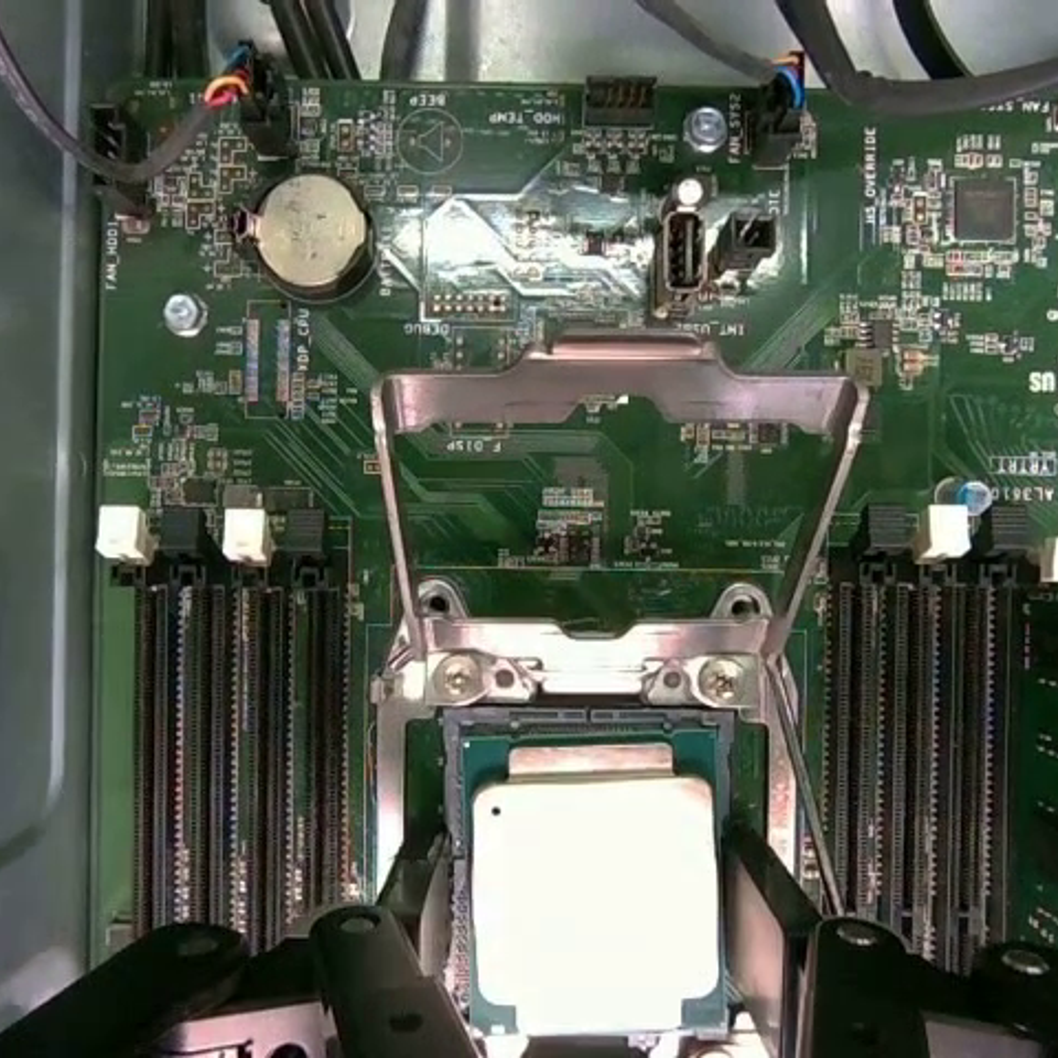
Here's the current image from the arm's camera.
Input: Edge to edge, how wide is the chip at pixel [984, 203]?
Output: 0.011m
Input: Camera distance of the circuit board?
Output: 0.160m
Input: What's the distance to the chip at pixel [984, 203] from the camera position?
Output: 0.159m
